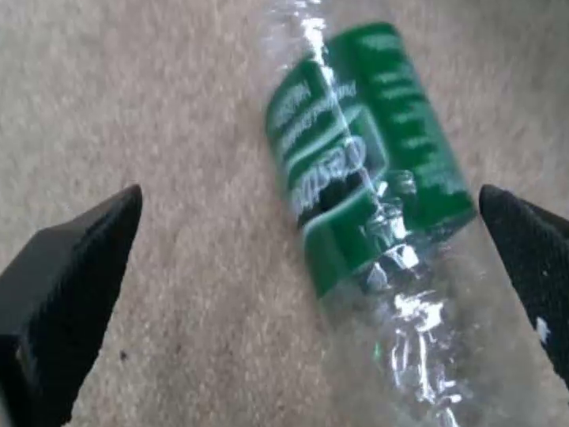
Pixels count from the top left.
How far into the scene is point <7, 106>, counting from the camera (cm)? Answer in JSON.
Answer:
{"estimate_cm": 20.9}
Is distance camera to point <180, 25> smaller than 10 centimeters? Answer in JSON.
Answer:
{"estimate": false}
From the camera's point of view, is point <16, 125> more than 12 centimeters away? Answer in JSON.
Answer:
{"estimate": true}
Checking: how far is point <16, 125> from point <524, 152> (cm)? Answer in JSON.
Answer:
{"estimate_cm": 26.2}
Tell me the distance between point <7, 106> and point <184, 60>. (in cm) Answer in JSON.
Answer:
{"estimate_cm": 10.1}
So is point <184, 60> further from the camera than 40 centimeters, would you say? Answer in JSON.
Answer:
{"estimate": false}
